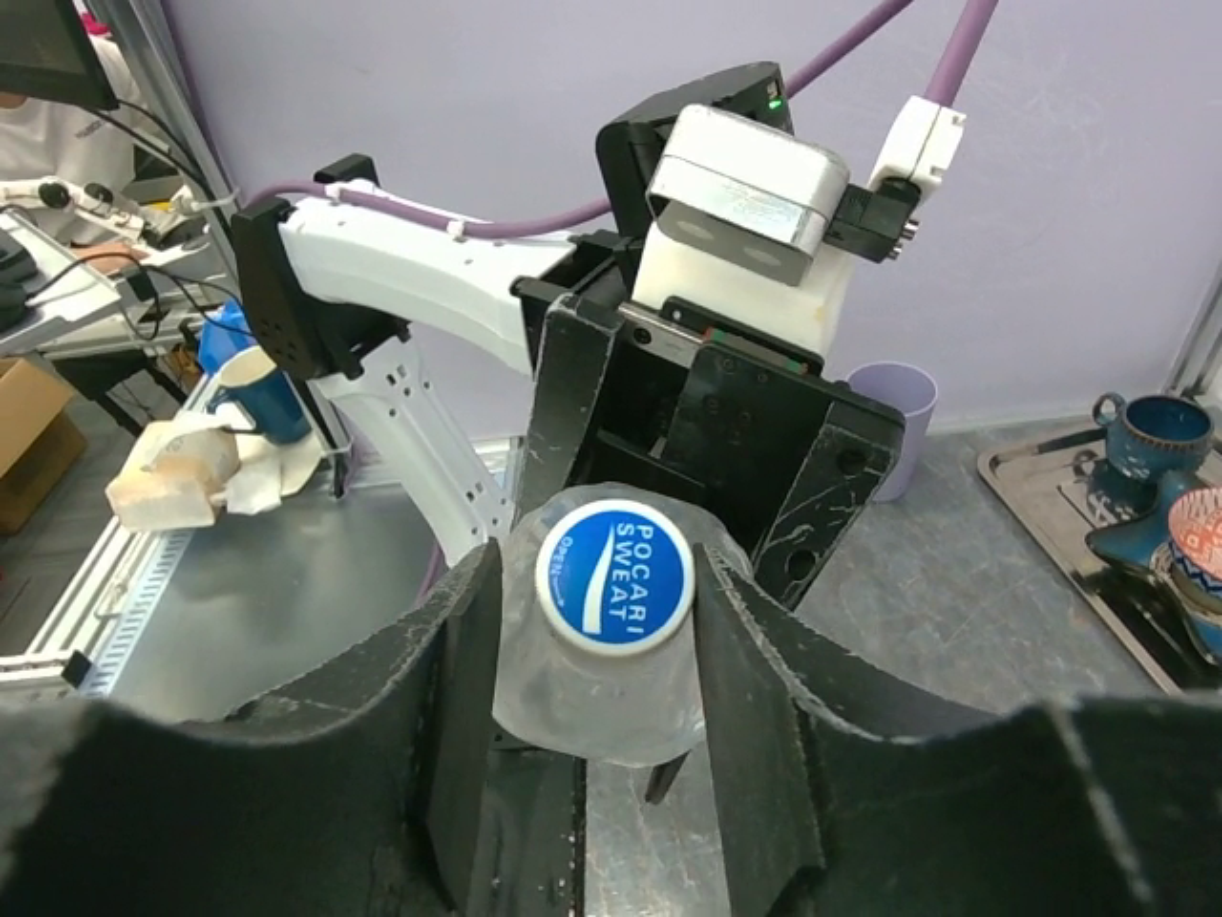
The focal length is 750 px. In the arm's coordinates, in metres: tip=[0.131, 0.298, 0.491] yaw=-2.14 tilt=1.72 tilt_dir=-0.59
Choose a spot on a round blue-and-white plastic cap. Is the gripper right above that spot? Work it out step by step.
Round blue-and-white plastic cap: at (613, 568)
Spot straight below the gripper: below the image
Gap right in the image ~ 0.004 m
Gap up in the image ~ -0.010 m, ignoring height (the point only appears above the landing spot because of the viewpoint)
Image right, in the arm's axes = (cos(yaw), sin(yaw)) = (cos(-2.14), sin(-2.14)) = (-0.539, -0.842)
Image up, in the arm's axes = (-sin(yaw), cos(yaw)) = (0.842, -0.539)
Move = gap right * image right + gap up * image up = 0.004 * (-0.539, -0.842) + (-0.010) * (0.842, -0.539) = (-0.011, 0.002) m
Target = tip + move = (0.131, 0.298) + (-0.011, 0.002) = (0.120, 0.300) m
Length of the move = sqrt((-0.011)**2 + 0.002**2) = 0.011 m
Lined up (within 0.02 m)? 0.011 < 0.02, so yes
